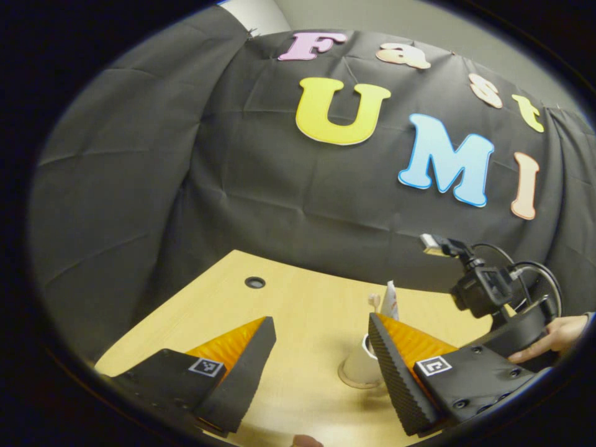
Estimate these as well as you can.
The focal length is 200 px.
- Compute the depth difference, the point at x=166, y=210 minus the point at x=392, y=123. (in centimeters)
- 14.5 cm
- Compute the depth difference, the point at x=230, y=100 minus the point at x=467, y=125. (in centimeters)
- 23.9 cm
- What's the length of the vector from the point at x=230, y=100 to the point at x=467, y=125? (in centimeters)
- 112.7 cm
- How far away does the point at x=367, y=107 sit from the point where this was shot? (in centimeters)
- 66.0 cm
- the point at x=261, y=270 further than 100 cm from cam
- No
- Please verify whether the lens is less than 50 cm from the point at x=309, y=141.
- No
